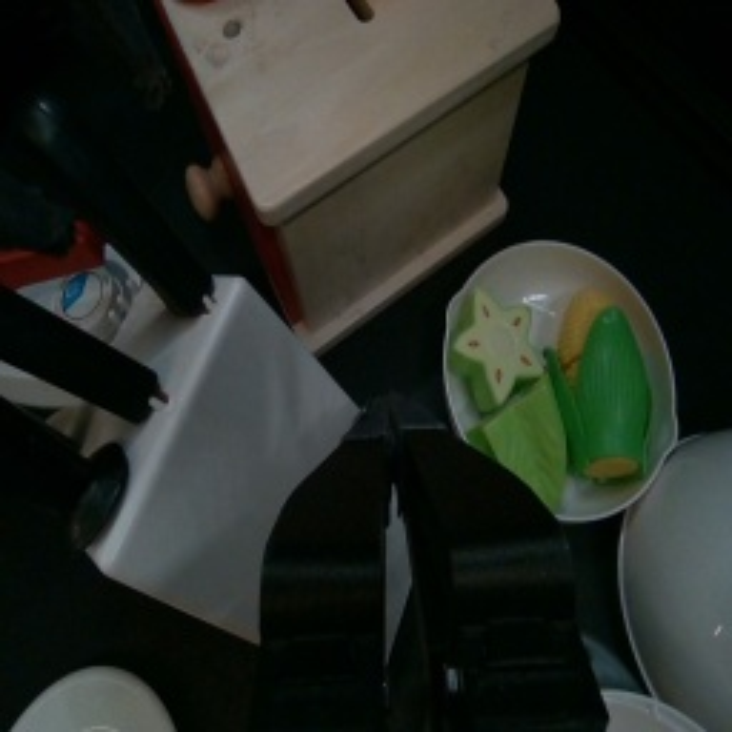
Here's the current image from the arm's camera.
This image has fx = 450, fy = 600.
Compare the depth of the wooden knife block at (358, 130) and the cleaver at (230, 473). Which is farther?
the wooden knife block
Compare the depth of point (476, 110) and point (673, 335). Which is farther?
point (673, 335)
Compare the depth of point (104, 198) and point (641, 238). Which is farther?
point (641, 238)
